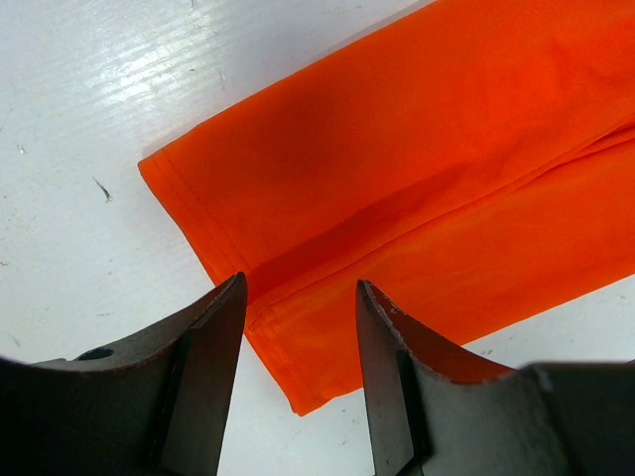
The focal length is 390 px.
Q1. depth of the orange t-shirt at <446, 163>
(a) 32.4 centimeters
(b) 21.8 centimeters
(c) 48.2 centimeters
(d) 14.7 centimeters
A1. (b)

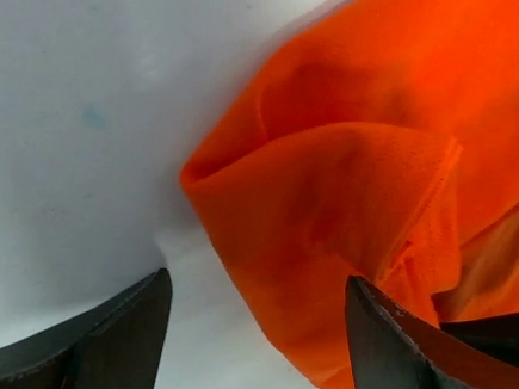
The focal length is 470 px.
Q2. depth of the cloth at <446, 144>
(a) 24.3 centimeters
(b) 12.8 centimeters
A2. (b)

